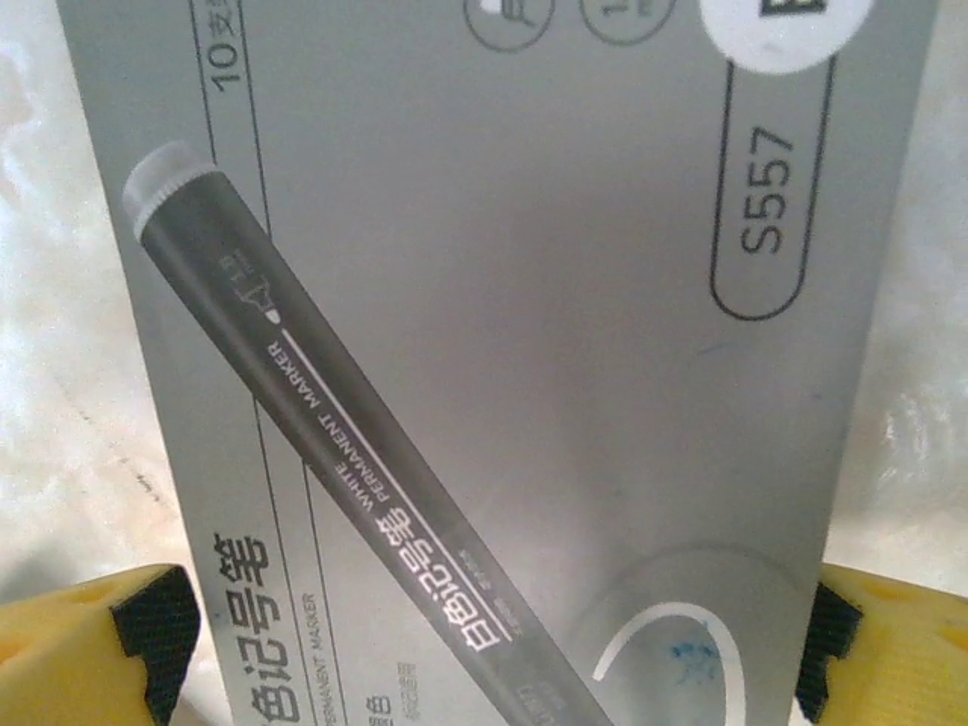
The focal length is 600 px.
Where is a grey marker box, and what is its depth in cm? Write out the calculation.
Position in the image: (499, 303)
Opposite edges: (147, 363), (859, 363)
Size in pixels = 859 − 147 = 712 px
True size ≈ 7.9 cm
Distance = focal length × true size / size in pixels = 600 × 7.9 / 712 = 6.7 cm
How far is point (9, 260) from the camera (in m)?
0.11
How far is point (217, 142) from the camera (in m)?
0.06
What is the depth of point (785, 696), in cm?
7.6
